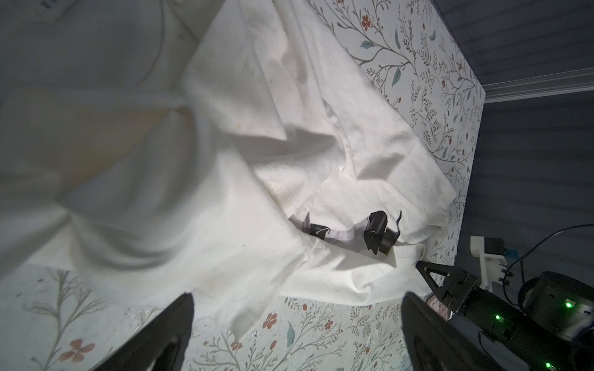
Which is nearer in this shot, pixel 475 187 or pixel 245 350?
pixel 245 350

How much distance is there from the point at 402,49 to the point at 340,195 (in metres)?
0.223

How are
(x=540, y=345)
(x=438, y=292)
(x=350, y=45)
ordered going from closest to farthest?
(x=350, y=45)
(x=540, y=345)
(x=438, y=292)

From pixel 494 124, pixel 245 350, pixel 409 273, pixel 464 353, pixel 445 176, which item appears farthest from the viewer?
pixel 494 124

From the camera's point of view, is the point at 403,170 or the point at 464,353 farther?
the point at 403,170

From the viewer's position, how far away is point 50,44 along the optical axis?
0.106 meters

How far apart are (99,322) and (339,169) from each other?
0.227m

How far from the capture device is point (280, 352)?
235mm

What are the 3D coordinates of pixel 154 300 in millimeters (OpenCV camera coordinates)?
(-96, 73, 142)

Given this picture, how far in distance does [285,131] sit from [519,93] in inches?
29.69

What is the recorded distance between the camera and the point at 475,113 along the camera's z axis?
0.557 m

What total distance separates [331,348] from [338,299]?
0.084m

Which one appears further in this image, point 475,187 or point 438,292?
point 475,187

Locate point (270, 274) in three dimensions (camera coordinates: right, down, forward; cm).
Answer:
(-2.4, 7.4, 18.7)

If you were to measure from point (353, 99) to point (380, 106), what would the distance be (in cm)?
5.2

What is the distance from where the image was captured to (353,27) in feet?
0.785

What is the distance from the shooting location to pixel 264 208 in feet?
0.510

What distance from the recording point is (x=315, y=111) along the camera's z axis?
0.206 meters

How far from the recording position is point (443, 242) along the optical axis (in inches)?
21.20

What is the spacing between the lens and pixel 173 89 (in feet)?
0.459

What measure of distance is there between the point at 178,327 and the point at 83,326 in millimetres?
99

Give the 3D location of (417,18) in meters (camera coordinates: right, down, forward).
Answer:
(0.183, -0.238, 0.320)

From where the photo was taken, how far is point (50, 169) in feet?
0.363
